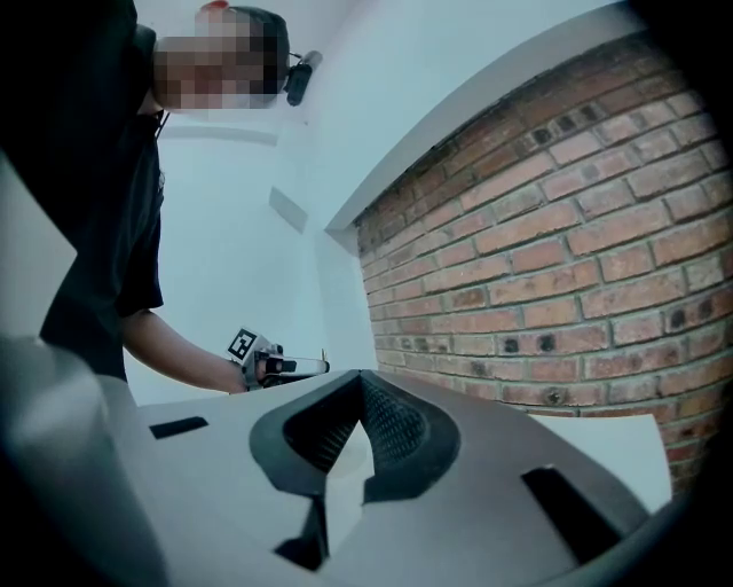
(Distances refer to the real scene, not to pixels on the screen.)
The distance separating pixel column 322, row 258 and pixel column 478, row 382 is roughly 27in.
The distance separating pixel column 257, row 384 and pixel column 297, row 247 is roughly 26in.
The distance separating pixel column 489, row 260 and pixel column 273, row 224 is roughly 35in.
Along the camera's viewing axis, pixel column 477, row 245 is 14in out.
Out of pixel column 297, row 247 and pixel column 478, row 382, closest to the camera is pixel column 478, row 382.
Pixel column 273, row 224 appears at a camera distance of 30in.
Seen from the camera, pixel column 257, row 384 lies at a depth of 10in.
